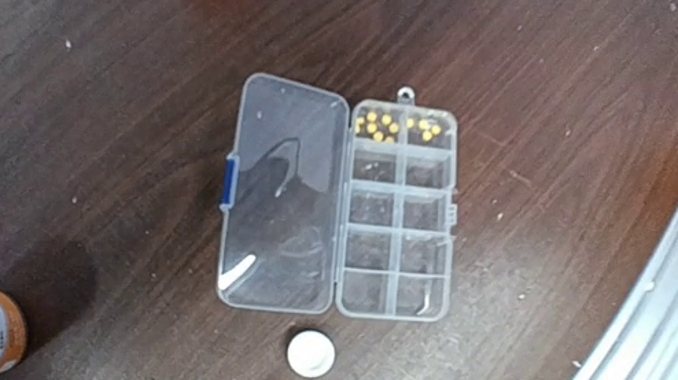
The longest side of the lid near (283, 179) is approximately 13 centimetres.
From the viewpoint of this photo, the blue rectangular latch near (228, 192) is 24 centimetres away.
